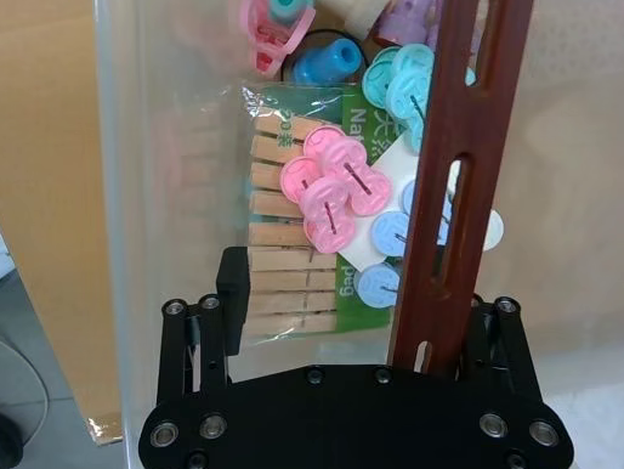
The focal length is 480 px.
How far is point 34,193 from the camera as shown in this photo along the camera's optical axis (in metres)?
0.312

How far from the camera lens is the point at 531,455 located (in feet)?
0.354

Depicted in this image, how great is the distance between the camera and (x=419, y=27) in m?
0.275

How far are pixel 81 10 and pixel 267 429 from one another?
0.882ft

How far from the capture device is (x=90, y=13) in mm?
272

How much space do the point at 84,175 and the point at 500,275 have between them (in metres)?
0.310

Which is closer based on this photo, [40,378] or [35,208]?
[35,208]

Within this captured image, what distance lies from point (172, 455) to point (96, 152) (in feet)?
0.818

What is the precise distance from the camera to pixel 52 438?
1.024 meters

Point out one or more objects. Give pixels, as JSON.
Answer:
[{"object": "handle", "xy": [452, 165]}]

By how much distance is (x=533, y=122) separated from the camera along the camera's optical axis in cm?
32.3

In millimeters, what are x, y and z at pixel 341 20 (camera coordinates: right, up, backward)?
(17, 126, -274)

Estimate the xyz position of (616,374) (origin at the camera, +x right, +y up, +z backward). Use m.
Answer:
(0.258, -0.119, -0.410)

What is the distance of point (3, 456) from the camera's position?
3.155ft

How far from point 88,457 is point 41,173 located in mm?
967

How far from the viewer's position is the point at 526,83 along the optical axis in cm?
31.2

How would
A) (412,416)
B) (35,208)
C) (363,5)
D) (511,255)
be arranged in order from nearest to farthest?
(412,416) < (363,5) < (35,208) < (511,255)

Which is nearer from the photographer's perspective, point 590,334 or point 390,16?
point 390,16
